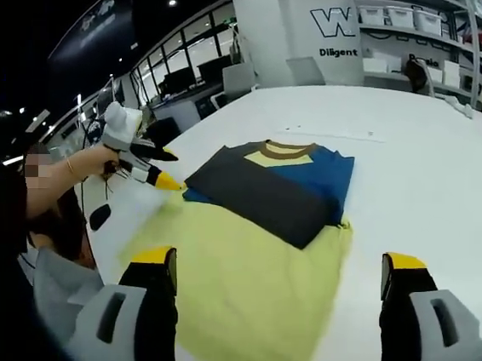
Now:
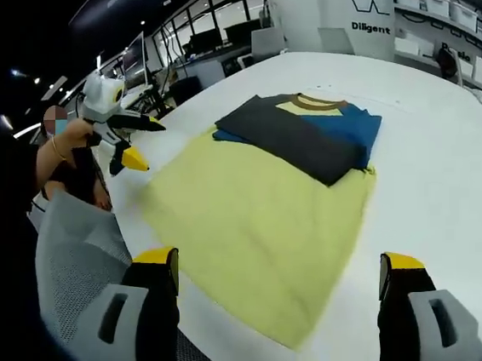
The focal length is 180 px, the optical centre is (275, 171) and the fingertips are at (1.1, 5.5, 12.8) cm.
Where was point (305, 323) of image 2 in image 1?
out of view
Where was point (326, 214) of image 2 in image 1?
[301, 279]
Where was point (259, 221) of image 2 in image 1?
[235, 293]
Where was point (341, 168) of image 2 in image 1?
[313, 227]
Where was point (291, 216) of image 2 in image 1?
[266, 285]
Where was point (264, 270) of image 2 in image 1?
[246, 339]
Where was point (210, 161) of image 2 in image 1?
[182, 227]
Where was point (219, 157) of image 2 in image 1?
[190, 223]
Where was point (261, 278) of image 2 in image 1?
[244, 346]
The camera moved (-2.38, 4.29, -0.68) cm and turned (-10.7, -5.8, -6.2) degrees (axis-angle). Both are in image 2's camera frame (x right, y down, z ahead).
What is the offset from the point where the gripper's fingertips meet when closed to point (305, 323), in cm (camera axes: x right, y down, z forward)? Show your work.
In image 1: out of view, so can't triangulate
Depth ≈ 12.2 cm
Right of the camera ≈ 2.8 cm
Down from the camera ≈ 14.3 cm
From the fingertips = (right, down, depth) - fingertips = (2.8, 14.3, 12.2) - (1.1, 5.5, 12.8) = (1.7, 8.8, -0.6) cm
If I closed now, would that point be between the fingertips? no
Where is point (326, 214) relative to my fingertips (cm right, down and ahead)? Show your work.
In image 1: (301, 279)
Lens distortion: too large to triangulate
Depth ≈ 20.3 cm
Right of the camera ≈ 6.1 cm
Down from the camera ≈ 5.0 cm
From the fingertips = (right, down, depth) - fingertips = (6.1, 5.0, 20.3) - (1.1, 5.5, 12.8) = (5.0, -0.5, 7.5) cm
If I closed now, would that point be between the fingertips? no
